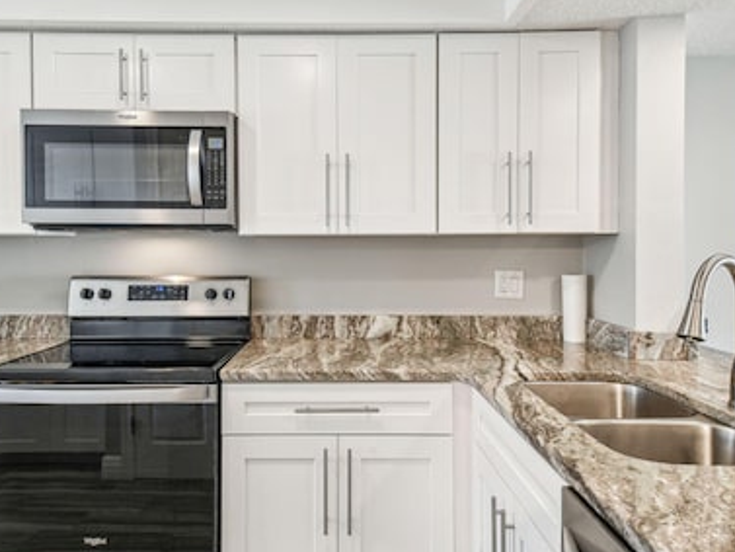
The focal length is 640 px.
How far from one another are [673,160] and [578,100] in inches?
16.0

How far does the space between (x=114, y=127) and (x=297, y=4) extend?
0.80 m

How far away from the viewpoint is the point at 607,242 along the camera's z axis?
257 centimetres

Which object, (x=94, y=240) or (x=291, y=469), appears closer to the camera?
(x=291, y=469)

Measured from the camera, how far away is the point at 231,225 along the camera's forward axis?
2367 millimetres

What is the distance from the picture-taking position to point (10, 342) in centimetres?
264

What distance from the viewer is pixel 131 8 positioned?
2.29m

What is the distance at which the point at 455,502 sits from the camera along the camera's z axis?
211cm

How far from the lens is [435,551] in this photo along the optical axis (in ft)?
6.94

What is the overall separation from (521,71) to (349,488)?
1.63m

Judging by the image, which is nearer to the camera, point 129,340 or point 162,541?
point 162,541

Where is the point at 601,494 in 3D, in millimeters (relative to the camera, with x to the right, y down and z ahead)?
(369, 345, 1036)

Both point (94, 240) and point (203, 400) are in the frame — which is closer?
point (203, 400)

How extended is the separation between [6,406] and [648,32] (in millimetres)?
2503

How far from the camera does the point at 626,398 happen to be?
2.00m

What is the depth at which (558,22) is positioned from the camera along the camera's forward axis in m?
2.35

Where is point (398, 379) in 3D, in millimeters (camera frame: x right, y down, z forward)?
(99, 336, 2100)

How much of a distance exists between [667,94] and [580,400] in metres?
1.15

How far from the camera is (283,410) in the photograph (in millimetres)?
2095

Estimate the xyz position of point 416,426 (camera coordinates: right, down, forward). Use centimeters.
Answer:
(16, 49, 211)

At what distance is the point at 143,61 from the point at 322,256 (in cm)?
104
